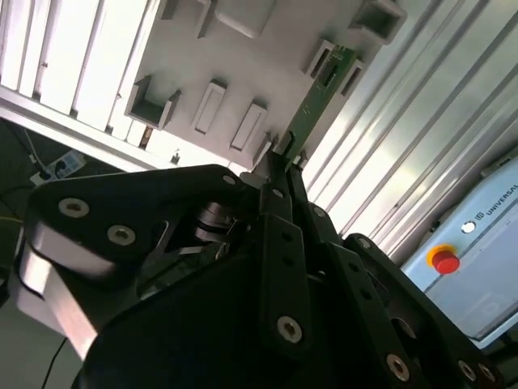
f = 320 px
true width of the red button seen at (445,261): 3.1 cm
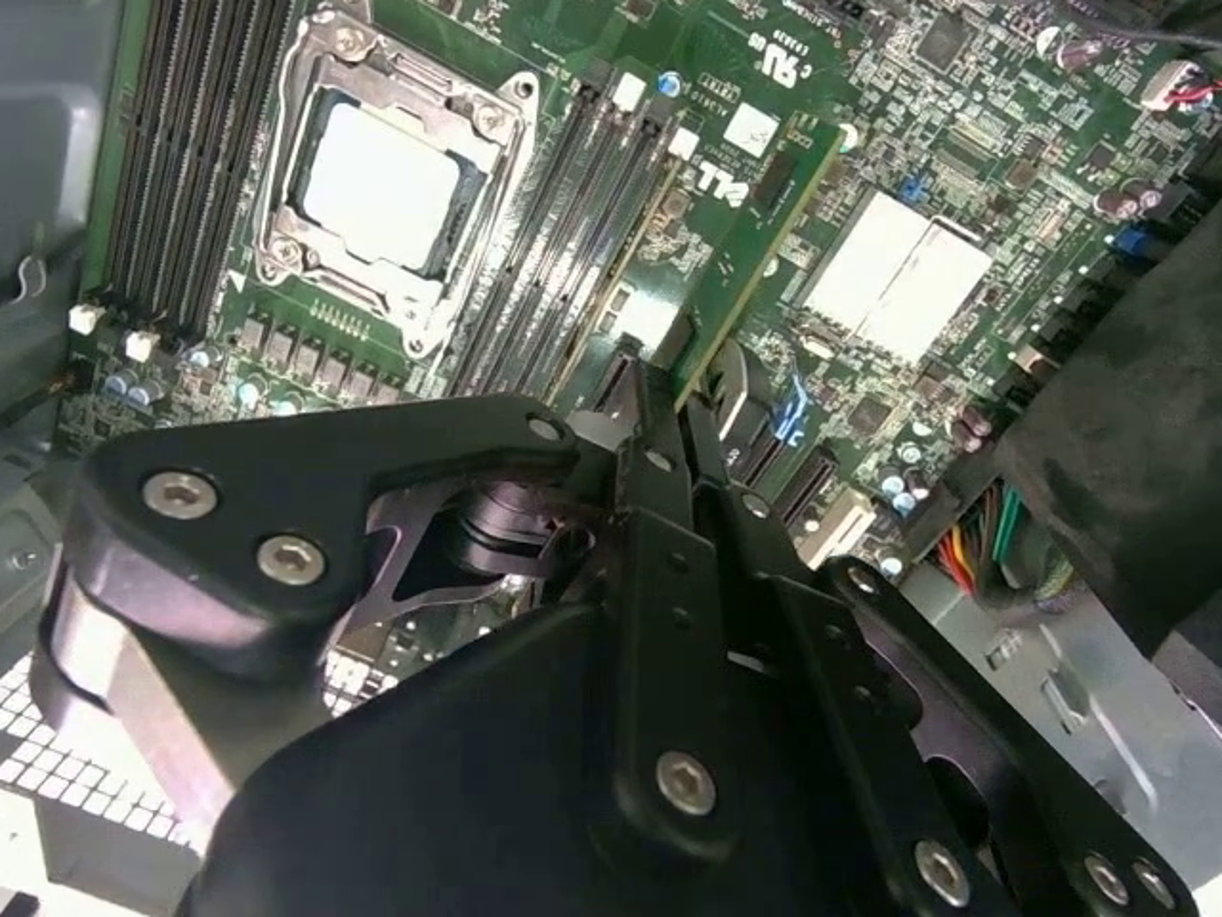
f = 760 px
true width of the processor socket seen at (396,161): 7.6 cm
